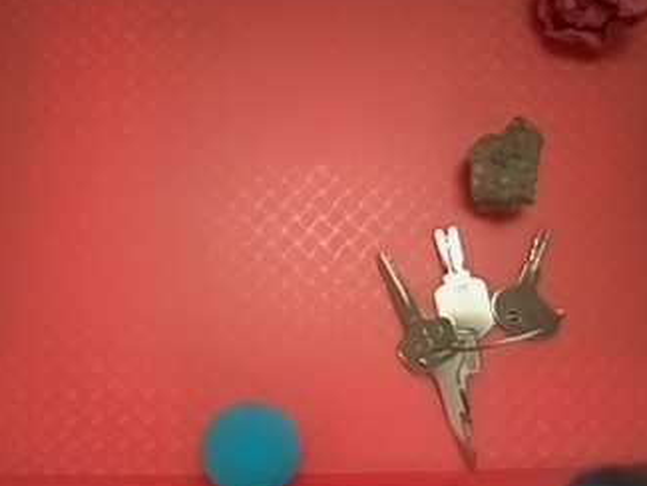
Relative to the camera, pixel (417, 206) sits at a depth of 12.2 inches.
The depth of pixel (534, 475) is 11.1 inches.
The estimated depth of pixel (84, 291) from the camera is 11.6 inches.
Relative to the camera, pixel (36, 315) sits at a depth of 11.5 inches.
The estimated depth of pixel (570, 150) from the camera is 12.5 inches.
